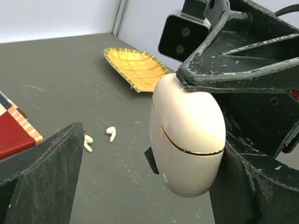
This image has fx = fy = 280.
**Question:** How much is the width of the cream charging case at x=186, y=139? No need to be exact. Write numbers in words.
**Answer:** thirty-three millimetres

